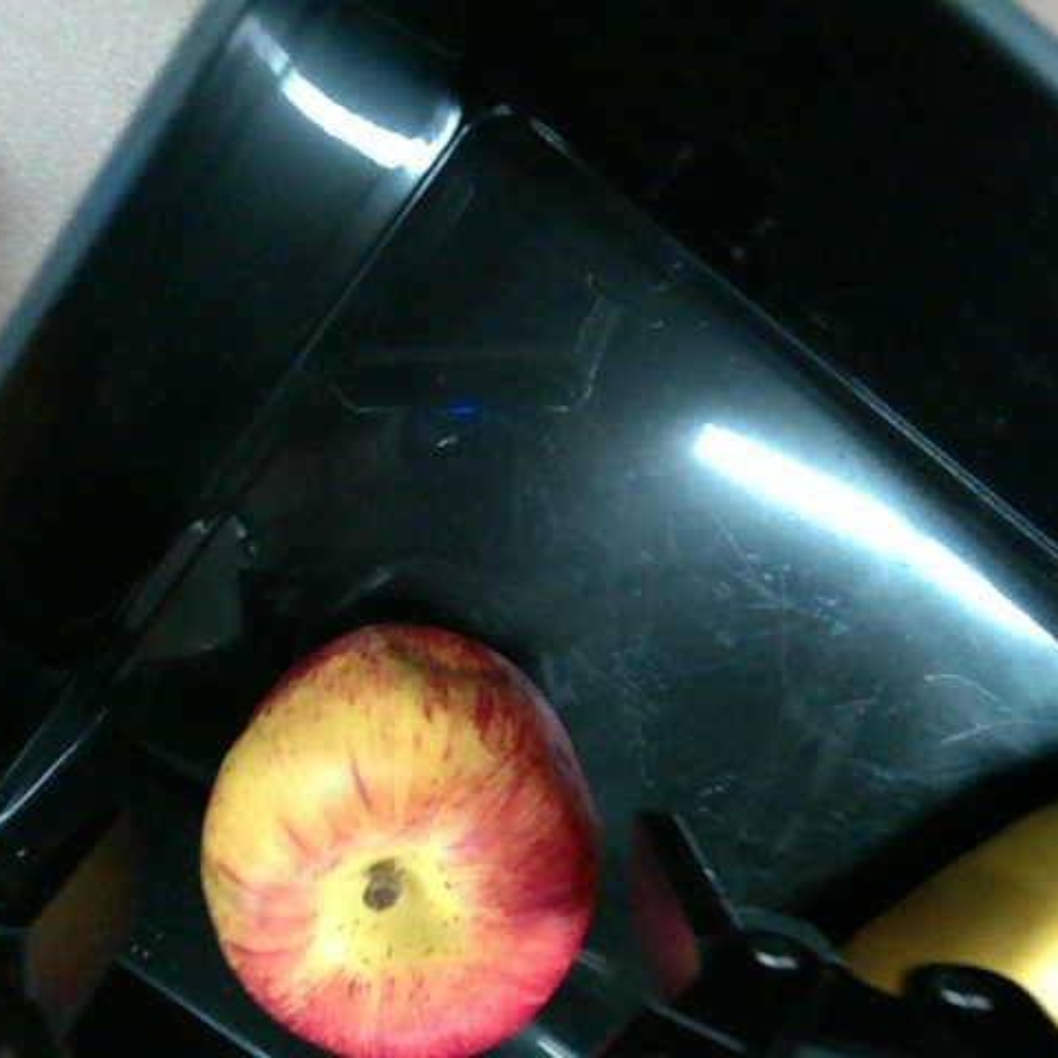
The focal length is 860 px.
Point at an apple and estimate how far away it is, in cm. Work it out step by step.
Location: (397, 838)
Endpoints: (201, 840), (596, 840)
Apparent span = 596 - 201 = 395 px
True span ≈ 6.7 cm
Distance from the camera = focal length × true span / apparent span = 860 × 6.7 / 395 = 14.6 cm
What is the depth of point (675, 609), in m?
0.19
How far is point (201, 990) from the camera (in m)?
0.22
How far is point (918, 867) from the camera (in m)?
0.20
